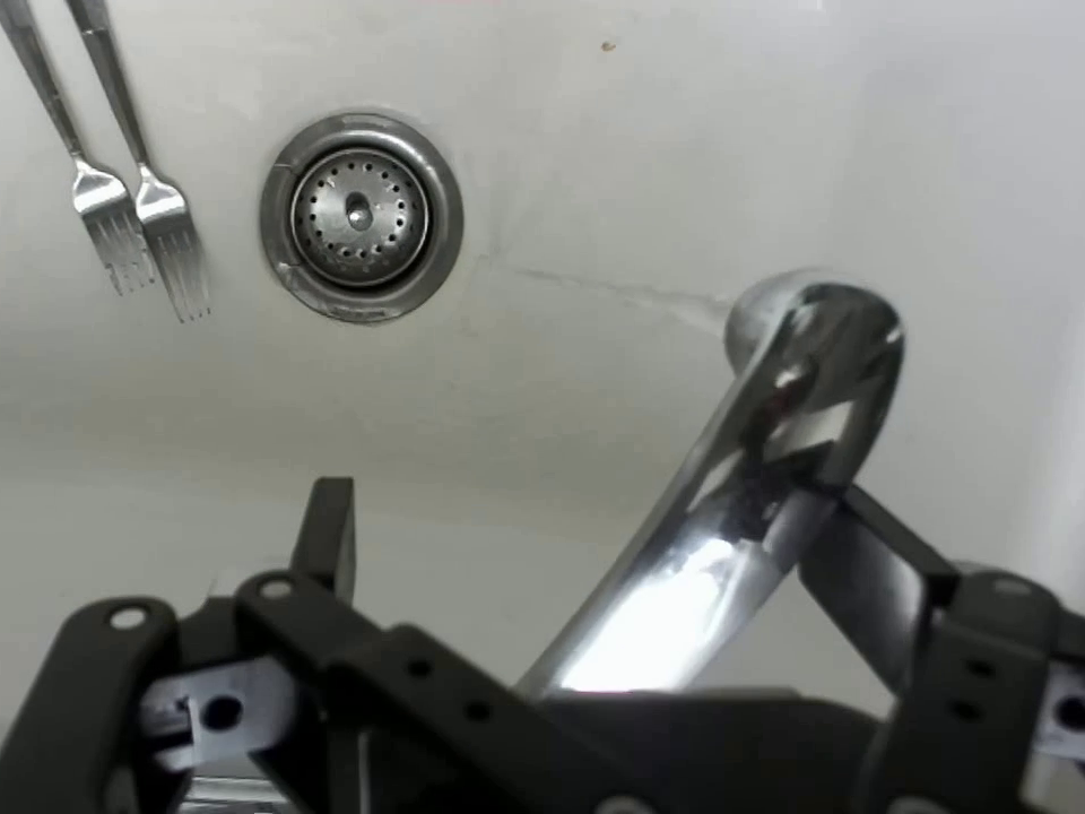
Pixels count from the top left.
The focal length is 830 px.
When passing the spout seen at (740, 512) over to the drain seen at (358, 196), does the object travel rightward in the photo? Answer in JSON. -> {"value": "no"}
Which way, right or left in the camera's view, would the drain seen at (358, 196) move if kicked on the side turned toward the spout seen at (740, 512)? Answer in JSON. -> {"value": "left"}
Towing the drain seen at (358, 196) and the spout seen at (740, 512) away from the lens together, is the drain seen at (358, 196) the trailing one? Answer in JSON. -> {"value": "no"}
If a depth map placed the drain seen at (358, 196) at the distance where the spout seen at (740, 512) really is, would the mapped distance for the drain seen at (358, 196) be too high or too low? Answer in JSON. -> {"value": "too low"}
